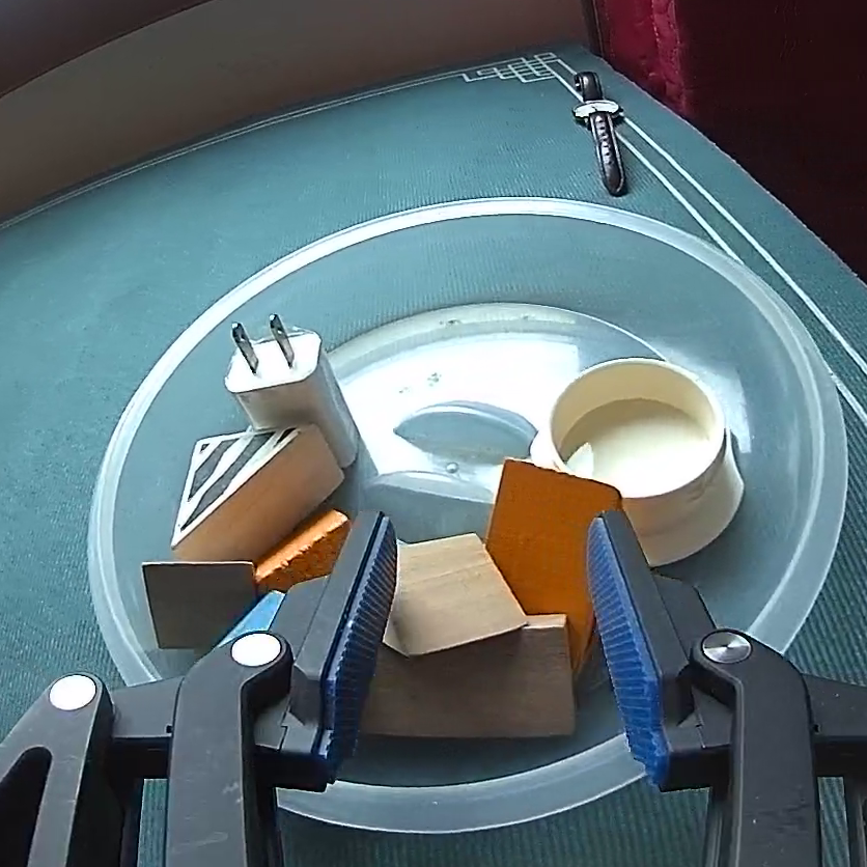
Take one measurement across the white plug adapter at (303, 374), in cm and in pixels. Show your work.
Physical size: about 3.1 cm
Edge pixels: (277, 429), (321, 340)
Apparent size = sqrt((321 - 277)^2 + (429 - 340)^2) = 99 px
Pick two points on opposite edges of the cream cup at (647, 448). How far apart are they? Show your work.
Physical size: about 6.1 cm
Edge pixels: (571, 382), (730, 520)
Apparent size = sqrt((730 - 571)^2 + (520 - 382)^2) = 211 px
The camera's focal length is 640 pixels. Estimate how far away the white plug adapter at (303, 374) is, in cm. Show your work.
Depth = focal length * physical size / apparent size = 640 * 3.1 / 99 = 20.0 cm
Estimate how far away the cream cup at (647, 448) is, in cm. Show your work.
Depth = focal length * physical size / apparent size = 640 * 6.1 / 211 = 18.5 cm
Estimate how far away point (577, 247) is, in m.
0.245
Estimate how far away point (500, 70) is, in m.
0.505
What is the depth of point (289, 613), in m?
0.088
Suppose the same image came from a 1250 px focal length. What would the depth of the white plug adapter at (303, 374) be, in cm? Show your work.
Depth = focal length * physical size / apparent size = 1250 * 3.1 / 99 = 39.1 cm
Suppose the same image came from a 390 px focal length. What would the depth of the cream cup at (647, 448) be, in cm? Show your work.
Depth = focal length * physical size / apparent size = 390 * 6.1 / 211 = 11.3 cm
